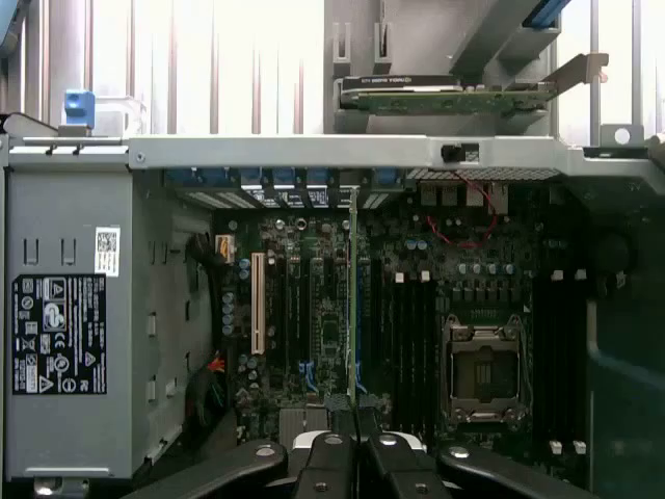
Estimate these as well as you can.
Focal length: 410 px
Q: Is the CPU socket @ <481, 368> less than 700 millimetres from the camera? Reply YES or NO.
A: YES
Q: Camera-to-spot at <35, 465> range?
A: The depth is 215 millimetres.
Q: From where this photo was taken, how far away is the spot at <525, 233>?
A: Looks like 367 millimetres.
Q: Is the camera more than 510 millimetres away from the spot at <321, 353>? Reply YES or NO.
A: NO
